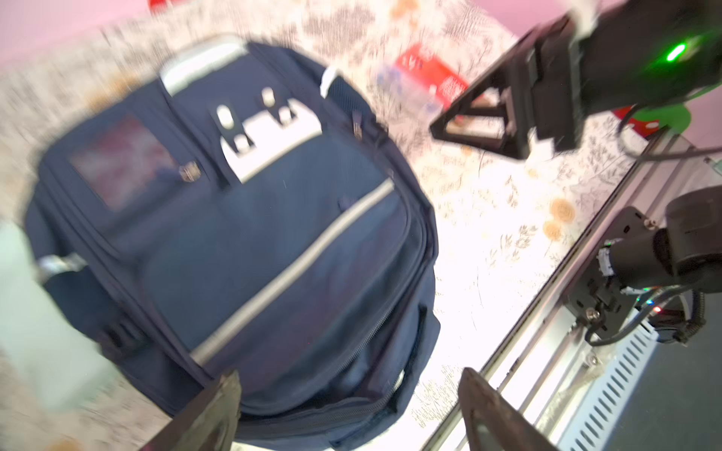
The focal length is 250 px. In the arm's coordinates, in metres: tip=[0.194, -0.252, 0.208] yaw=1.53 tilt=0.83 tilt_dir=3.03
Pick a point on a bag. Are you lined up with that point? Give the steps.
Bag: pixel (231, 227)
Spot straight below the gripper: (336, 358)
Gap right in the image ≈ -0.101 m
Gap up in the image ≈ 0.107 m
Image right, in the arm's axes = (cos(yaw), sin(yaw)) = (cos(1.53), sin(1.53)) = (0.041, 0.999)
Image up, in the arm's axes = (-sin(yaw), cos(yaw)) = (-0.999, 0.041)
Move = gap right × image right + gap up × image up = -0.101 × (0.041, 0.999) + 0.107 × (-0.999, 0.041) = (-0.111, -0.097) m
Target = tip + move = (0.194, -0.252) + (-0.111, -0.097) = (0.083, -0.349) m
Distance to move = √((-0.111)² + (-0.097)²) = 0.147 m
Lined up (within 0.02 m)? 0.147 ≥ 0.02, so no
